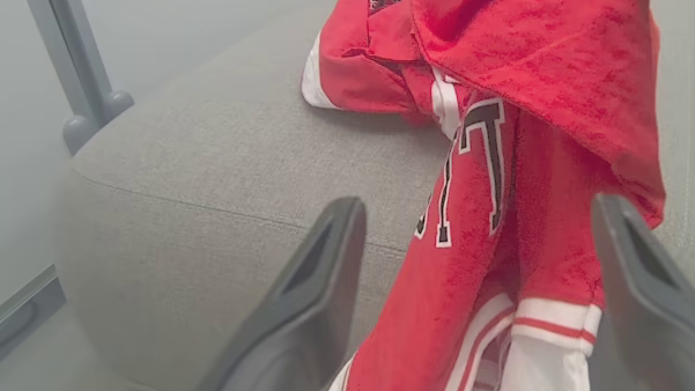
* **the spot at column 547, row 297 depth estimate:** 9 inches
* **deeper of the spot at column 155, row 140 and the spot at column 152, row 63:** the spot at column 152, row 63
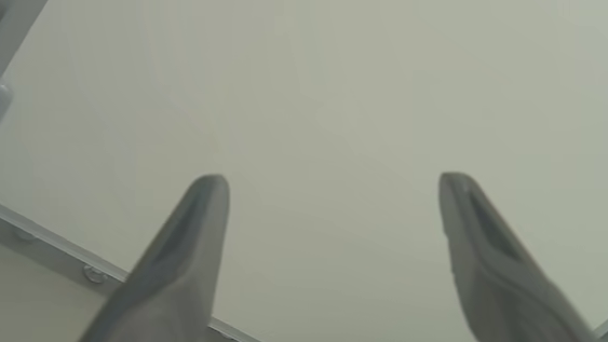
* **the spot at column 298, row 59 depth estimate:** 25 inches
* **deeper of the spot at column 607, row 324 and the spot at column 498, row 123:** the spot at column 607, row 324
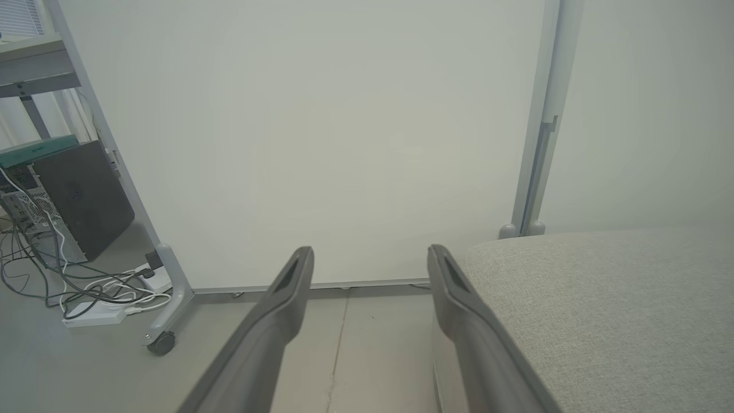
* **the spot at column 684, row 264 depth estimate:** 13 inches
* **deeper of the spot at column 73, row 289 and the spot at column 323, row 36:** the spot at column 73, row 289
